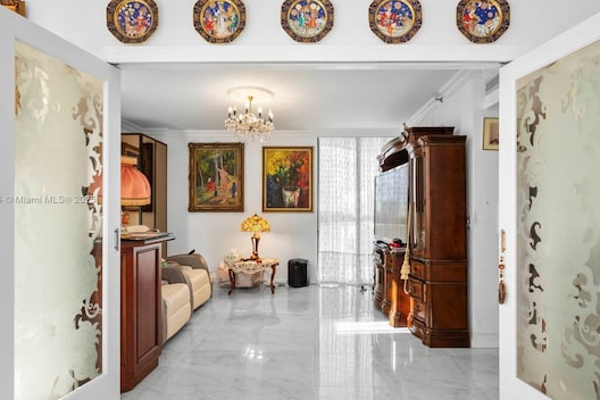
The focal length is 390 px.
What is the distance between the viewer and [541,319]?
2160 mm

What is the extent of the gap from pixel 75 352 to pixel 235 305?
347 centimetres

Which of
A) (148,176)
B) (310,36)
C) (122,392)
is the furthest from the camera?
(148,176)

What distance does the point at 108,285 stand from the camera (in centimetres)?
242

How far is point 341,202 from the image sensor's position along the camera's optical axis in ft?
23.8

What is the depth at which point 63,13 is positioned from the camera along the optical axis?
246 centimetres

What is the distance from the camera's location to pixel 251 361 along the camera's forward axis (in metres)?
3.47

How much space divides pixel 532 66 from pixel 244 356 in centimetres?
319

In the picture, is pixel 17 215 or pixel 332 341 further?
pixel 332 341

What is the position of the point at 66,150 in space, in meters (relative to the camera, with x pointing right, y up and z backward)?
(-1.28, 0.27, -2.21)

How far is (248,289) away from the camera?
6.73 m

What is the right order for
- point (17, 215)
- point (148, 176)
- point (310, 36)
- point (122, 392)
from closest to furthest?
point (17, 215) < point (310, 36) < point (122, 392) < point (148, 176)

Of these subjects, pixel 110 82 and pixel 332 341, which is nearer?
pixel 110 82

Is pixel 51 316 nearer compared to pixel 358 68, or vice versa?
pixel 51 316

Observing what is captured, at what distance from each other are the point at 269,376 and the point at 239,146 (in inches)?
190

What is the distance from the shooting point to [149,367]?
3261 millimetres

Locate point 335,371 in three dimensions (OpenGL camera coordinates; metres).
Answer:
(0.30, -1.42, -3.26)

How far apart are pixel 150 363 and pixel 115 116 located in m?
2.03

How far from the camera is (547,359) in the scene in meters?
2.11

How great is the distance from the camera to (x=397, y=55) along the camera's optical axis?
7.84 ft

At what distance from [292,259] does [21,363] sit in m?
5.36

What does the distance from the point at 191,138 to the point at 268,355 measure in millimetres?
4840

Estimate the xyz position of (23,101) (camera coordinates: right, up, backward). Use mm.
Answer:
(-1340, 477, -1952)
